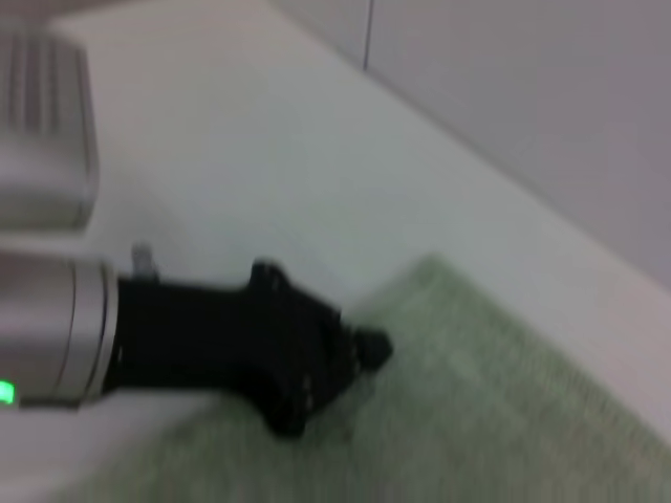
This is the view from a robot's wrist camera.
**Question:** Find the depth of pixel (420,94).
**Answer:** 50.3 centimeters

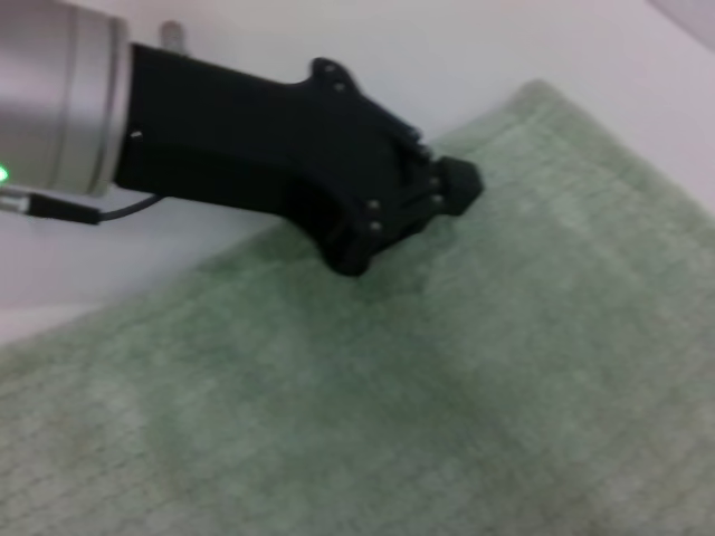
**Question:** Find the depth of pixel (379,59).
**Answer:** 35.4 centimeters

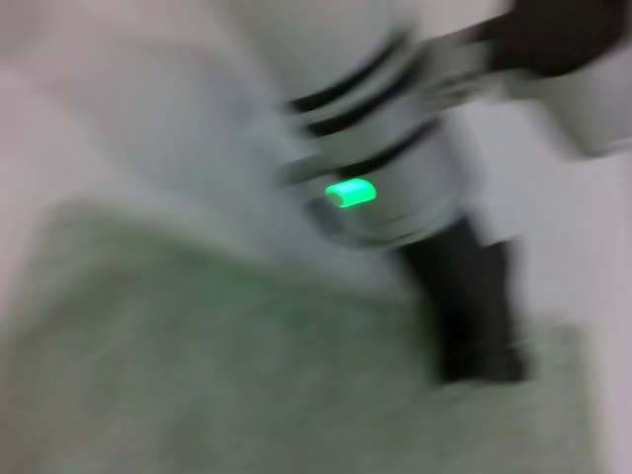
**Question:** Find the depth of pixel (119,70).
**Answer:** 31.7 centimeters

